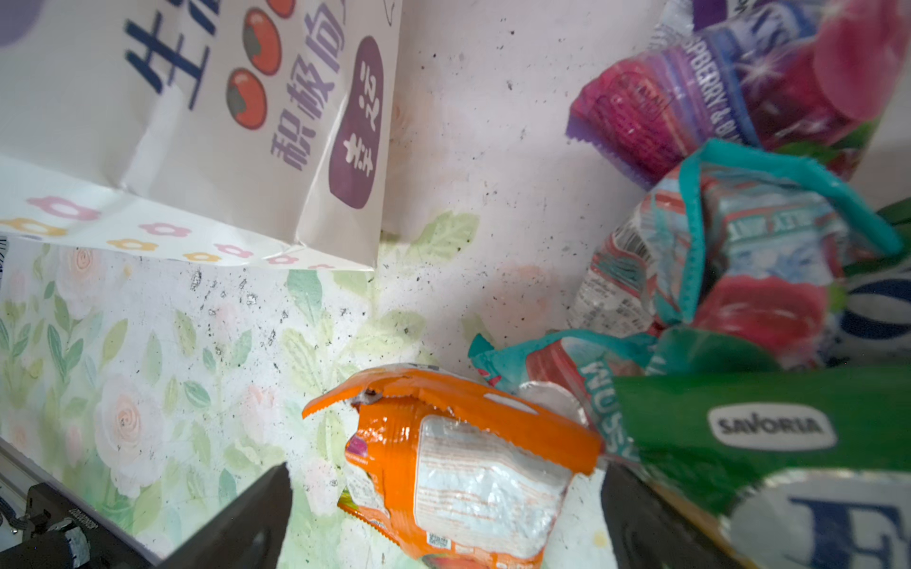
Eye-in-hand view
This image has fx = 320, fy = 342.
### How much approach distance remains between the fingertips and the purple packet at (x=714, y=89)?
About 5.7 centimeters, forward only.

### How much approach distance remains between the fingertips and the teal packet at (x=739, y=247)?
About 2.2 centimeters, forward only.

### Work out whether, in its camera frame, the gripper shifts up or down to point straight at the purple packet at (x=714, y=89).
Move the hand up.

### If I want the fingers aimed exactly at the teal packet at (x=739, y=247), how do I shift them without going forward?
8.2 centimeters right and 6.1 centimeters up, then it's aligned.

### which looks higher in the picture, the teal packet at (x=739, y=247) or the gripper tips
In the picture, the teal packet at (x=739, y=247) appears higher than the gripper tips.

